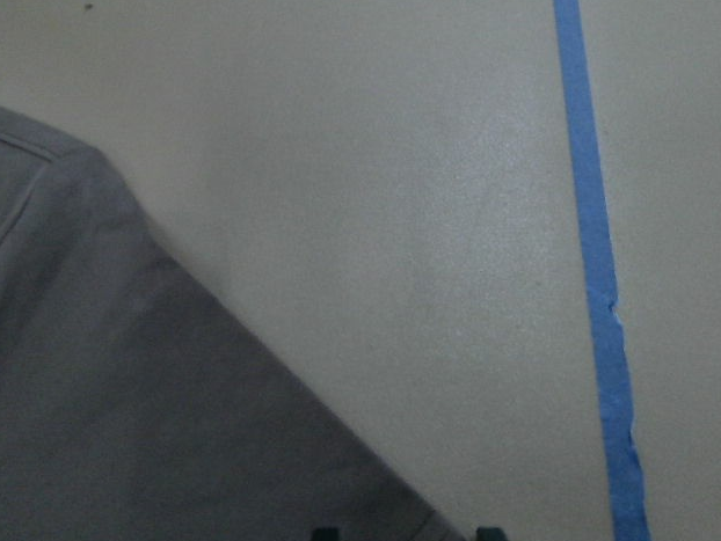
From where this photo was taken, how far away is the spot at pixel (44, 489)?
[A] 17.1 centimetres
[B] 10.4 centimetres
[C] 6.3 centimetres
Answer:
A
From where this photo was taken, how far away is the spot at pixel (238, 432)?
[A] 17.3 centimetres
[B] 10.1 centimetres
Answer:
A
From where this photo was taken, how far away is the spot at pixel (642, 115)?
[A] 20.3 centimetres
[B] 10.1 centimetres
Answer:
A
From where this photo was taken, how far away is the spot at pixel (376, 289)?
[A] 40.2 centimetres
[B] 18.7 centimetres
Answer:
B
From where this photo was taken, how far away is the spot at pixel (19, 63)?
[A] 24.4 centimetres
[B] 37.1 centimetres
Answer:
A
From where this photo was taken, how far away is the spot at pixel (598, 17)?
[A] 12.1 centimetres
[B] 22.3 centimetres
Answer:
B
